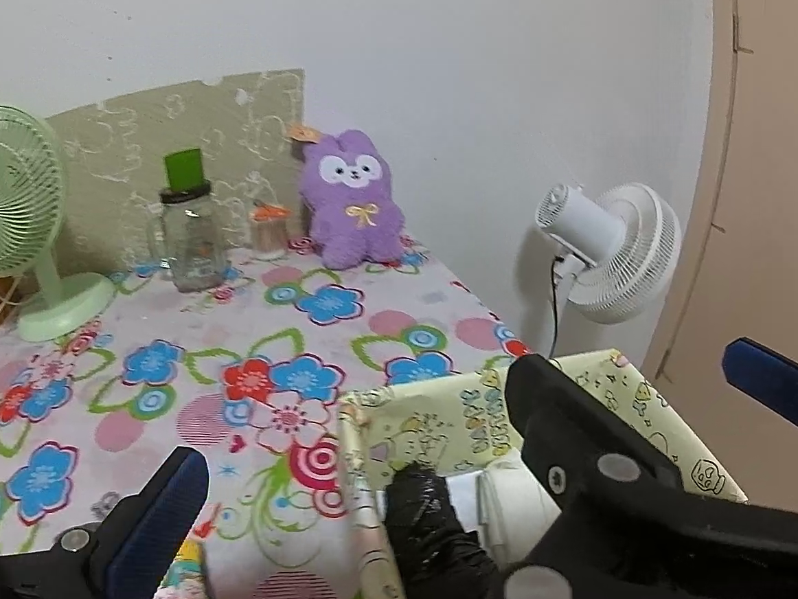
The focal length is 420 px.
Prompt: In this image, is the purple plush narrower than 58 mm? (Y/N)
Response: N

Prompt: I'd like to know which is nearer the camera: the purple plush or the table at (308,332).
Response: the table

